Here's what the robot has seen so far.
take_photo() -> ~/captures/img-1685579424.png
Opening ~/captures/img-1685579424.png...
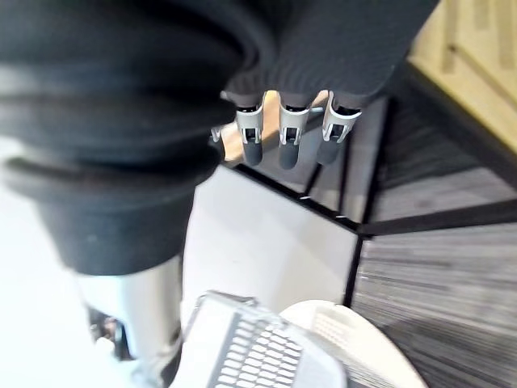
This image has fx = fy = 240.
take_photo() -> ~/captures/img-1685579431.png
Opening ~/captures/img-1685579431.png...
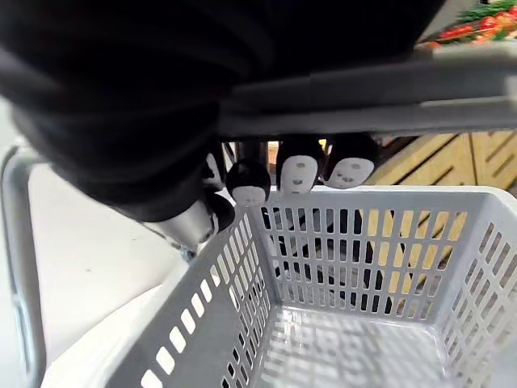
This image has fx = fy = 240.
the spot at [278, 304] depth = 35.9 centimetres
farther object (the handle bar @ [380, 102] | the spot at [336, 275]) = the spot at [336, 275]
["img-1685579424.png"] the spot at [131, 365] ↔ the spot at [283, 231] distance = 77.7 centimetres
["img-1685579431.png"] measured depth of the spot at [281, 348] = 30.9 centimetres
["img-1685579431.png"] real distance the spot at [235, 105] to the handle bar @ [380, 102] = 3.9 centimetres
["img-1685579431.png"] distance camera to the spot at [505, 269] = 18.5 centimetres
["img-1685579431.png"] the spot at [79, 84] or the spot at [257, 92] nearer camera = the spot at [79, 84]
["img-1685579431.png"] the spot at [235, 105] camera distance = 6.9 centimetres
